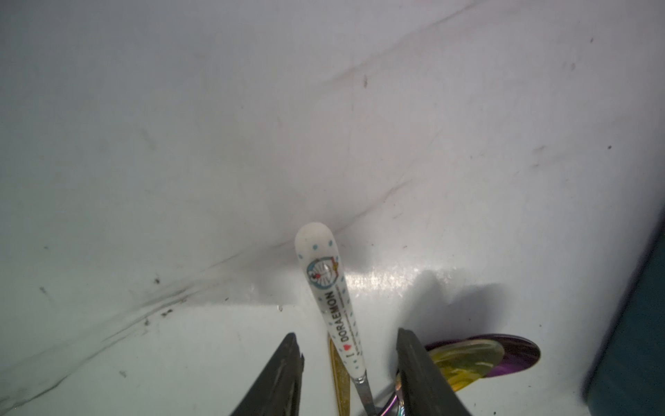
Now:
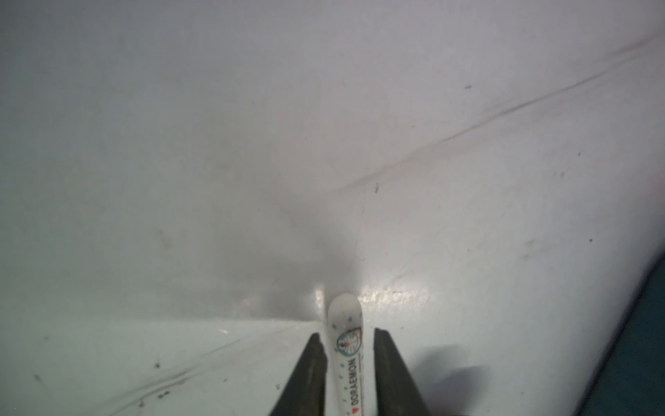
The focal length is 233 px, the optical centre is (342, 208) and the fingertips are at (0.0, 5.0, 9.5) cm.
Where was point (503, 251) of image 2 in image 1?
[510, 159]
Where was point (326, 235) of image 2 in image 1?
[315, 136]
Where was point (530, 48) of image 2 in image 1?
out of view
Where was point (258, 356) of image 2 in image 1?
[258, 274]
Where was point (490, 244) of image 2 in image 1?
[495, 150]
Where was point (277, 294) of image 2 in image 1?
[270, 206]
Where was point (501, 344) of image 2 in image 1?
[516, 266]
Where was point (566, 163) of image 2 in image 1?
[577, 52]
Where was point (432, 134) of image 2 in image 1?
[422, 15]
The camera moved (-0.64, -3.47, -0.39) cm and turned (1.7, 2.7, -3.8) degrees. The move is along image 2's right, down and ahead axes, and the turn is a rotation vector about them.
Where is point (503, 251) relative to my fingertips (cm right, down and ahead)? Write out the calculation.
Match in image 1: (510, 159)
Lens distortion: small
With the camera's turn undone = (510, 159) rotated by (-1.7, -2.7, 3.8) degrees = (496, 178)
Disparity in y = 178 - 251 = -73 px
Pixels from centre = 178 - 208 = -30 px
Depth = (focal length · move down - pixels from centre · move ahead) / disparity = (233 · (-3.47) - (-30) · (-0.39)) / (-73) = (-808.51 - 11.7) / (-73) = -820.21 / (-73) = 11.2 cm
Right of the camera ≈ 7.7 cm
Down from the camera ≈ 1.9 cm
From the fingertips = (right, down, depth) - fingertips = (7.7, 1.9, 11.2) - (0.0, 5.0, 9.5) = (7.7, -3.1, 1.7) cm
Is that point where the fingertips would close? no
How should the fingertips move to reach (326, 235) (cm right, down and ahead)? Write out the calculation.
Match in image 1: (315, 136)
Lens distortion: small
With the camera's turn undone = (315, 136) rotated by (-1.7, -2.7, 3.8) degrees = (309, 141)
Disparity in y = 141 - 235 = -94 px
Pixels from centre = 141 - 208 = -67 px
Depth = (focal length · move down - pixels from centre · move ahead) / disparity = (233 · (-3.47) - (-67) · (-0.39)) / (-94) = (-808.51 - 26.13) / (-94) = -834.64 / (-94) = 8.9 cm
Right of the camera = (x - centre x) · depth / focal length = (326 - 342) · 8.9 / 233 = -0.6 cm
Down from the camera = (y - centre y) · depth / focal length = (235 - 208) · 8.9 / 233 = 1.0 cm
From the fingertips = (right, down, depth) - fingertips = (-0.6, 1.0, 8.9) - (0.0, 5.0, 9.5) = (-0.6, -4.0, -0.6) cm
Is that point where the fingertips would close? no
